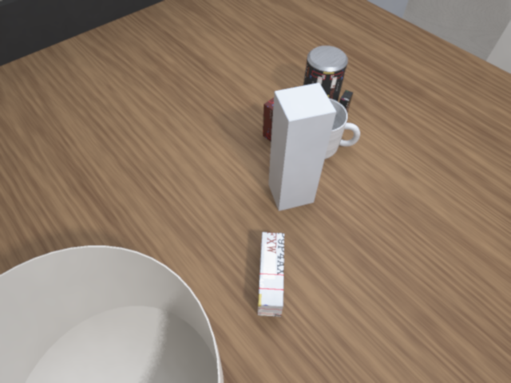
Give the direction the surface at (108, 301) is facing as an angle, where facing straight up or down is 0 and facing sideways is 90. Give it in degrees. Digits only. 86
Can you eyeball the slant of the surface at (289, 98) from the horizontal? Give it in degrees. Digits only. 0
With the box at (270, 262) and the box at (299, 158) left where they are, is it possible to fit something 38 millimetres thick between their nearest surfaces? Yes.
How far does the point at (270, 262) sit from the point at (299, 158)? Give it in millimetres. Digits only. 139
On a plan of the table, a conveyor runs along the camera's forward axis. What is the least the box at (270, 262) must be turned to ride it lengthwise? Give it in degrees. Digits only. 3
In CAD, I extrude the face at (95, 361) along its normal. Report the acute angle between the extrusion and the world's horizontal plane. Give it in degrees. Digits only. 90
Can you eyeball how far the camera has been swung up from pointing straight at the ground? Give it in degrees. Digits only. 35
